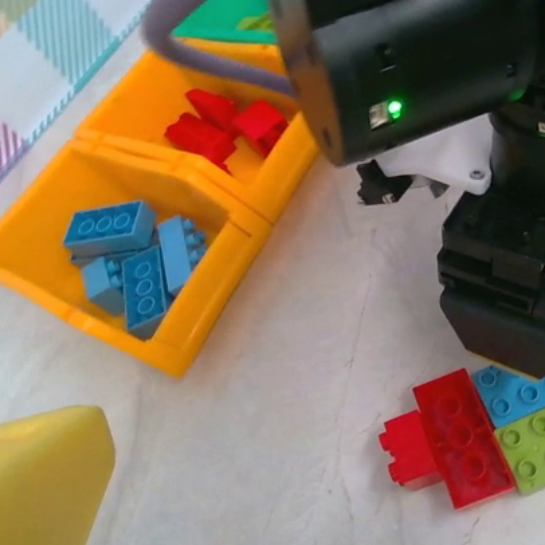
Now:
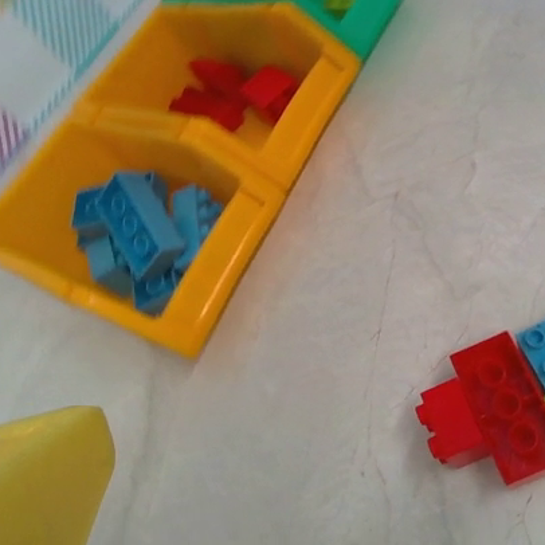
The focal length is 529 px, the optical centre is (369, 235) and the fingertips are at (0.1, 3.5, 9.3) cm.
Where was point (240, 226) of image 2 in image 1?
[229, 255]
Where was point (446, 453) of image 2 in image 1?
[404, 477]
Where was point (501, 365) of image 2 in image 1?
[457, 400]
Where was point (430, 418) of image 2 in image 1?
[392, 444]
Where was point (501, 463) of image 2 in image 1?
[453, 488]
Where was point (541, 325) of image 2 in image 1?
[493, 367]
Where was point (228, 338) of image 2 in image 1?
[213, 359]
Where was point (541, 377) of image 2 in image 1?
[491, 414]
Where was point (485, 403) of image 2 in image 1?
[441, 433]
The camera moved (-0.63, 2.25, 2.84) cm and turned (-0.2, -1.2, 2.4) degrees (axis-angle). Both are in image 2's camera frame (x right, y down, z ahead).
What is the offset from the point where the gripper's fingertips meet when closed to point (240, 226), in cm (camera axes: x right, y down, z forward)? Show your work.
Match in image 1: (229, 255)
Lens distortion: small
Corrected for the turn = (229, 255) rotated by (0.2, 1.2, -2.4) degrees = (242, 259)
Parallax in y = 259 - 226 = 33 px
Pixels from centre = 259 - 235 = 24 px
Depth = (focal length * move down - pixels from centre * move ahead) / parallax = (529 * 2.25 - 24 * 2.84) / 33 = (1190.25 - 68.16) / 33 = 1122.09 / 33 = 34.0 cm
Right of the camera = (x - centre x) * depth / focal length = (240 - 369) * 34.0 / 529 = -8.3 cm
Down from the camera = (y - centre y) * depth / focal length = (226 - 235) * 34.0 / 529 = -0.6 cm
Offset = (right, down, depth) - fingertips = (-8.3, -0.6, 34.0) - (0.1, 3.5, 9.3) = (-8.4, -4.1, 24.7) cm
Between the fingers? no
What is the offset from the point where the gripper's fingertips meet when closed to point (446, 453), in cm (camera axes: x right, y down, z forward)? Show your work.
Match in image 1: (404, 477)
Lens distortion: small
Corrected for the turn = (404, 477) rotated by (0.2, 1.2, -2.4) degrees = (425, 473)
Parallax in x = 425 - 446 = -21 px
Pixels from centre = 425 - 369 = 56 px
Depth = (focal length * move right - pixels from centre * move ahead) / parallax = (529 * (-0.63) - 56 * 2.84) / (-21) = (-333.27 - 159.04) / (-21) = -492.31 / (-21) = 23.4 cm
Right of the camera = (x - centre x) * depth / focal length = (446 - 369) * 23.4 / 529 = 3.4 cm
Down from the camera = (y - centre y) * depth / focal length = (453 - 235) * 23.4 / 529 = 9.6 cm
Offset = (right, down, depth) - fingertips = (3.4, 9.6, 23.4) - (0.1, 3.5, 9.3) = (3.3, 6.1, 14.1) cm
Between the fingers? no
